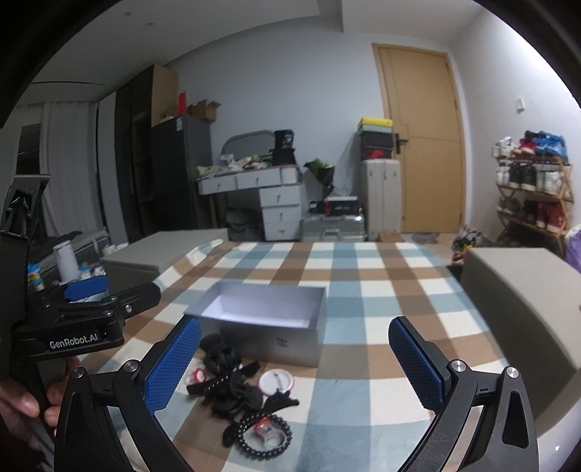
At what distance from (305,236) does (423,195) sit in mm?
1366

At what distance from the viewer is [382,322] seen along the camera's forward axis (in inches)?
12.51

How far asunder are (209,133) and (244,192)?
0.83m

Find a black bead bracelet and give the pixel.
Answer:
[265,436]

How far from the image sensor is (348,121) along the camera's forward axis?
74.10 inches

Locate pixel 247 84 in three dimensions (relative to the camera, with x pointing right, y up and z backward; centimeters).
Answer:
(-53.1, 182.1, -187.9)

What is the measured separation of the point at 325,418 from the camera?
0.586 ft

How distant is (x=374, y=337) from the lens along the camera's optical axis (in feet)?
0.95

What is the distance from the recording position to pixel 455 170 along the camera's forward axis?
180.0 cm

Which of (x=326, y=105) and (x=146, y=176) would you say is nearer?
(x=326, y=105)

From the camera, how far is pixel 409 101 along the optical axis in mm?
1666

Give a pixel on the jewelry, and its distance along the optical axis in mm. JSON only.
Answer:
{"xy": [240, 392], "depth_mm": 184}

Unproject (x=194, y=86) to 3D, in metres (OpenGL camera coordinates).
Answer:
(-1.233, 2.003, -1.944)

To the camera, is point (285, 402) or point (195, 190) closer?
point (285, 402)

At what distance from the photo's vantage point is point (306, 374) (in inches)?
9.43

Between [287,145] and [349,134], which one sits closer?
[287,145]

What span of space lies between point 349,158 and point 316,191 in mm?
470

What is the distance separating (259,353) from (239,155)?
223.8cm

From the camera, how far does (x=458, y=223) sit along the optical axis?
1987 mm

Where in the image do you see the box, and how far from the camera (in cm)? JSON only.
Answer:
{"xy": [280, 345], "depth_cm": 24.6}

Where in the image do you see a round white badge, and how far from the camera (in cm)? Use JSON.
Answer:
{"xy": [275, 381], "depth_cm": 22.9}
